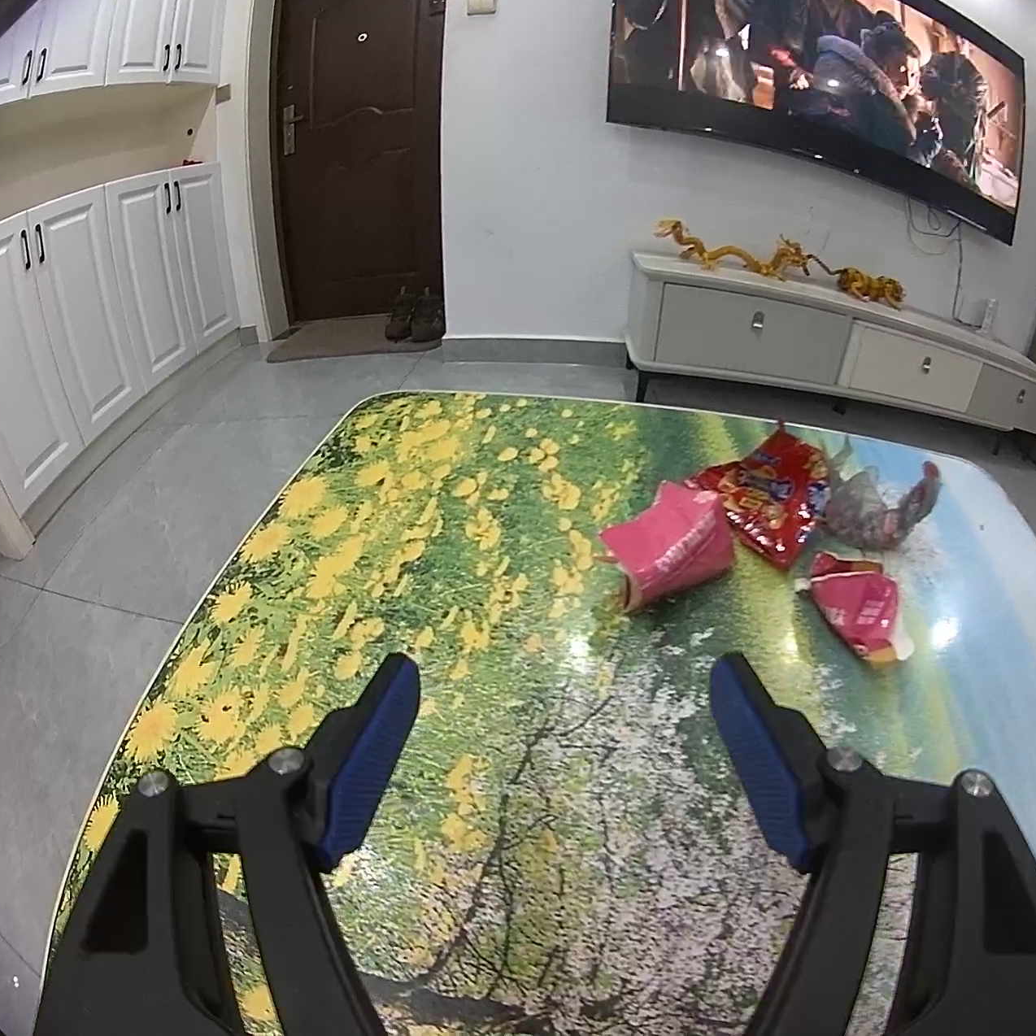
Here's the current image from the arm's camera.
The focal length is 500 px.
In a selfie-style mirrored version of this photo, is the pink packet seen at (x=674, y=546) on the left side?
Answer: Yes.
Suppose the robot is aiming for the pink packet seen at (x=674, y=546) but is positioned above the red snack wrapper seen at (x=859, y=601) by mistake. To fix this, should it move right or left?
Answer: Left.
